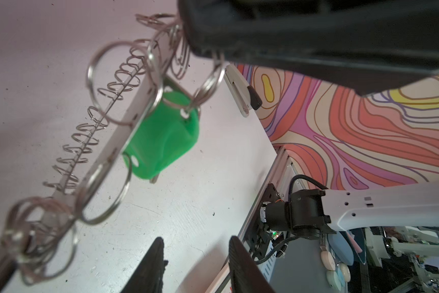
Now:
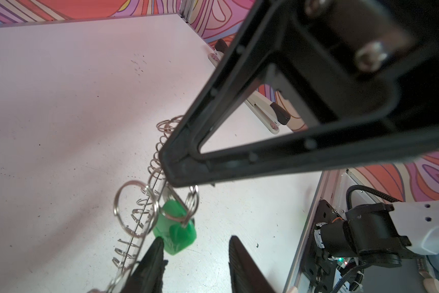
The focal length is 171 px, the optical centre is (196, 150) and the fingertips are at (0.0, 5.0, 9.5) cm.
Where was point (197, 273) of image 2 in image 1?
[154, 233]
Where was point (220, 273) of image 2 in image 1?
[176, 234]
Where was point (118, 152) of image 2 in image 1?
[74, 85]
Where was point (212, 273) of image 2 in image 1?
[169, 234]
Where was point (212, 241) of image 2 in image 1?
[173, 204]
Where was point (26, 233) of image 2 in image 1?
out of view
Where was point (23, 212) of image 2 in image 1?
out of view
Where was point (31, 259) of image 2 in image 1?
out of view
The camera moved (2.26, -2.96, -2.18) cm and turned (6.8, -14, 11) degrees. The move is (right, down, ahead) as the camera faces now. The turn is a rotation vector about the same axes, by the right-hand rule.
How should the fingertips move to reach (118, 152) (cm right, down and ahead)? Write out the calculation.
Same point in image 1: (74, 85)
Lens distortion: small, but non-square pixels can throw off triangulation
Depth by eye ≈ 30.8 cm
Right of the camera = (x − centre x) × depth ÷ focal length = (118 − 196) × 30.8 ÷ 171 = -14.0 cm
Down from the camera = (y − centre y) × depth ÷ focal length = (152 − 150) × 30.8 ÷ 171 = 0.4 cm
From the fingertips = (right, down, depth) − fingertips = (-14.0, 0.4, 30.8) − (0.0, 5.0, 9.5) = (-14.0, -4.6, 21.3) cm
Between the fingers? no
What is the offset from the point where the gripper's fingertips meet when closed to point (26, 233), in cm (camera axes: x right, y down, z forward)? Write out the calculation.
Same point in image 1: out of view, so can't triangulate
Depth by eye ≈ 21.6 cm
Right of the camera ≈ -21.5 cm
Down from the camera ≈ 9.8 cm
From the fingertips = (right, down, depth) − fingertips = (-21.5, 9.8, 21.6) − (0.0, 5.0, 9.5) = (-21.5, 4.8, 12.1) cm
Between the fingers? no
